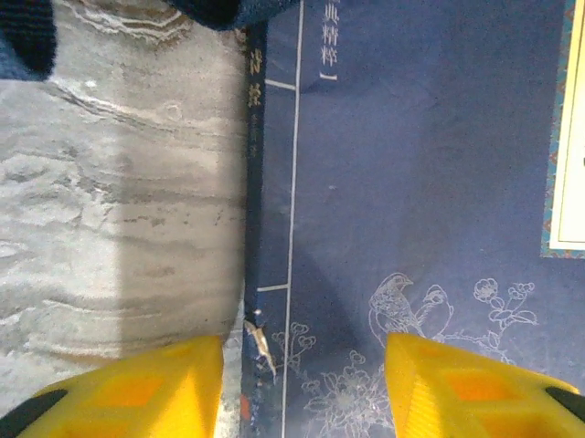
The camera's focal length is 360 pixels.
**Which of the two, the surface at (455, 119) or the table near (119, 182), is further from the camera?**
surface at (455, 119)

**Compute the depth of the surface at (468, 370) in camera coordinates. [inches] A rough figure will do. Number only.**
3

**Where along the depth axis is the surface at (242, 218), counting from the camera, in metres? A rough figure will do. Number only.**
0.10

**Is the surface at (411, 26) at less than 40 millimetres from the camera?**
nope

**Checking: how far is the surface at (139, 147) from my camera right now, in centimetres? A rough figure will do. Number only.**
8

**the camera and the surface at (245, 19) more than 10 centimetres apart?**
nope

